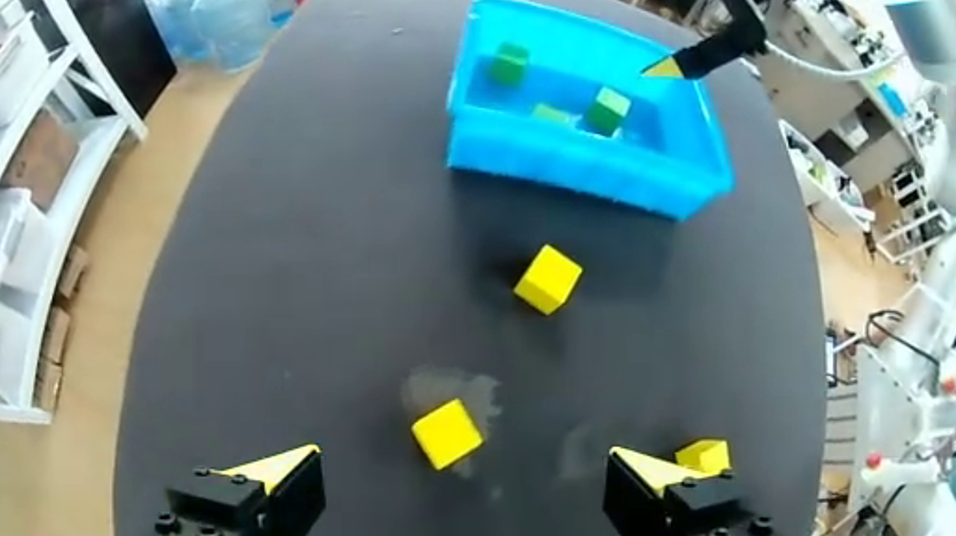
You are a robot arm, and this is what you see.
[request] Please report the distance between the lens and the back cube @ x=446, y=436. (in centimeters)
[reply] 21.8 centimeters
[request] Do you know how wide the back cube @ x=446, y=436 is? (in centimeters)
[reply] 3.5 centimeters
